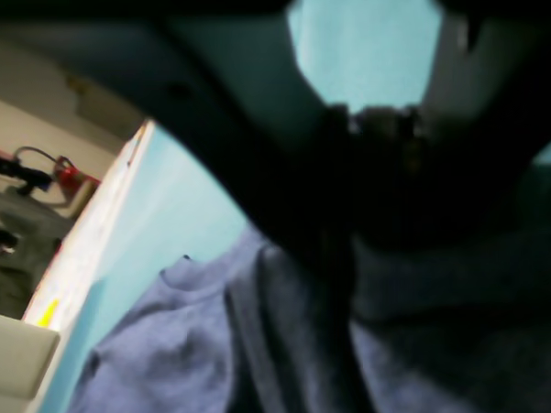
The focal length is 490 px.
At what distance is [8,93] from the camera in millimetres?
3638

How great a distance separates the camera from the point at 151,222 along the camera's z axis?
0.562 meters

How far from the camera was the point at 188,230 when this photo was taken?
401 millimetres

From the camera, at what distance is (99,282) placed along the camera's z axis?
0.673 metres

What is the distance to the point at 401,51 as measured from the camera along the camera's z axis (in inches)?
8.56

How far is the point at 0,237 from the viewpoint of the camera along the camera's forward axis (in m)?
1.685

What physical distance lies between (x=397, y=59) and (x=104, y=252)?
65.4cm

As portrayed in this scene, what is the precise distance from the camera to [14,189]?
176.7cm

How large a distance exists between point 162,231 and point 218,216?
5.98 inches

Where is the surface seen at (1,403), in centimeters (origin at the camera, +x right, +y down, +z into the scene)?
(-32.9, 24.3, 66.5)

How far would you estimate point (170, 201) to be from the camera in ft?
1.719

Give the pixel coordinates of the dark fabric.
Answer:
(510, 411)

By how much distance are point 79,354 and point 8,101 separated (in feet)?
11.488

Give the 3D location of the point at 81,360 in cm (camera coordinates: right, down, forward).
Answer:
(-19.0, 15.5, 52.9)
